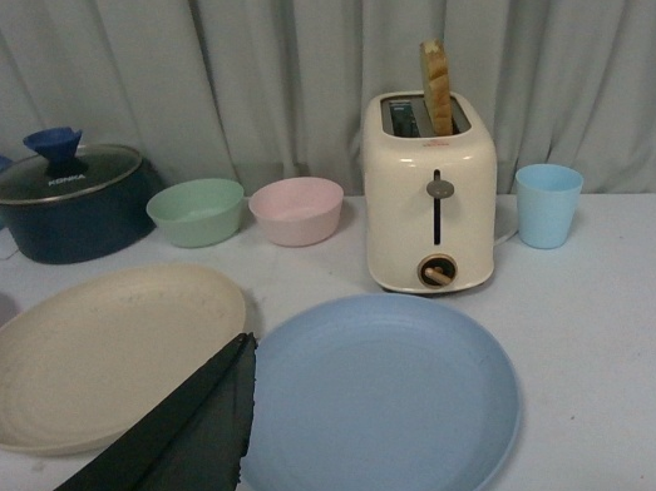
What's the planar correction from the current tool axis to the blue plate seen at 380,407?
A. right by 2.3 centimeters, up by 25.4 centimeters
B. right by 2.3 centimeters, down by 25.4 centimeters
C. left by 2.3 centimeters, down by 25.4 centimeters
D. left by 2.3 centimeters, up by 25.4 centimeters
C
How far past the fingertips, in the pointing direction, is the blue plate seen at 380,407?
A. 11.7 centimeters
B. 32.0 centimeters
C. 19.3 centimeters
C
